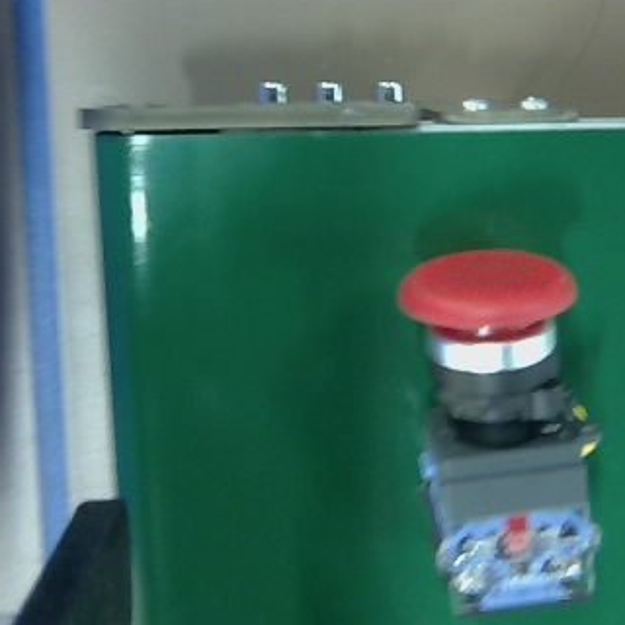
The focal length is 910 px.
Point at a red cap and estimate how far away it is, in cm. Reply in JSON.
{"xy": [493, 288], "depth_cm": 20.8}
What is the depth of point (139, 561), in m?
0.227
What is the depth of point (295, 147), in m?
0.216
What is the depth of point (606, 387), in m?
0.226
